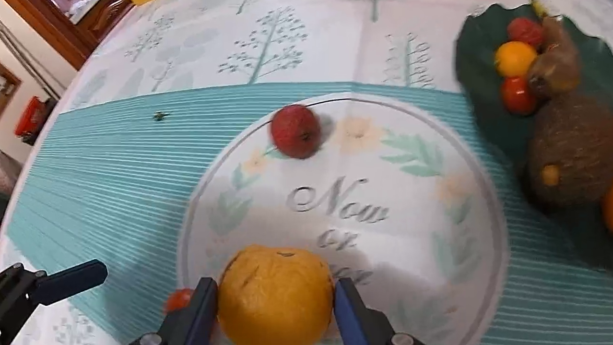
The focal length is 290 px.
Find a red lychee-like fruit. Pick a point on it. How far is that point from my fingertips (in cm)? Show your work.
Where the fingertips would meet: pixel (277, 288), depth ~ 12.9 cm
Red lychee-like fruit: pixel (296, 131), depth ~ 16.7 cm
Forward = object depth - fingertip depth = 16.7 - 12.9 = 3.8 cm
Right of the fingertips ~ 1.1 cm
Down from the fingertips ~ -8.1 cm
Distance = sqrt(forward**2 + right**2 + down**2) = sqrt(3.8**2 + 1.1**2 + (-8.1)**2) = 9.0 cm
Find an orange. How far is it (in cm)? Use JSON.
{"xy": [277, 302], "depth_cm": 10.9}
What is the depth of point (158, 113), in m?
0.264
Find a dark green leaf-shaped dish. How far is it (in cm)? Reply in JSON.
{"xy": [480, 54], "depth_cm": 14.8}
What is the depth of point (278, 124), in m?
0.171
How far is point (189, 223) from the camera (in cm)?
19.7
